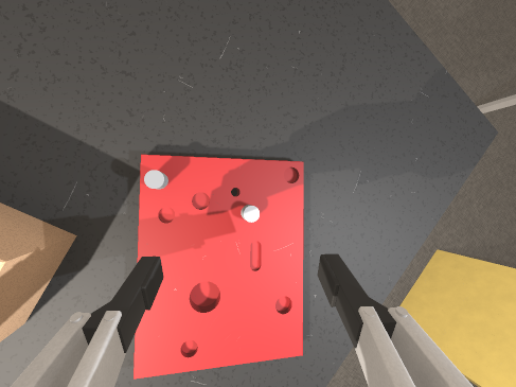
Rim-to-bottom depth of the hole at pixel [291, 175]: 0.006 m
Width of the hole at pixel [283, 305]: 0.017 m
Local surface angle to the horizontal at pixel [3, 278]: 90°
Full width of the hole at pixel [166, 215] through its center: 0.014 m
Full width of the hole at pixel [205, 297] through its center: 0.028 m
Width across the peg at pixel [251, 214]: 0.015 m
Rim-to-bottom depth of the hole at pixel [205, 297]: 0.012 m
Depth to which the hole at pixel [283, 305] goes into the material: 0.006 m
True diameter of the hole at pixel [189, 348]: 0.015 m
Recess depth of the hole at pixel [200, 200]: 0.004 m
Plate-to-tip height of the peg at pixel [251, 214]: 0.012 m
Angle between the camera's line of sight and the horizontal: 75°
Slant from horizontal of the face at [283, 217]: 0°
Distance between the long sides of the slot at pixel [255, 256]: 0.011 m
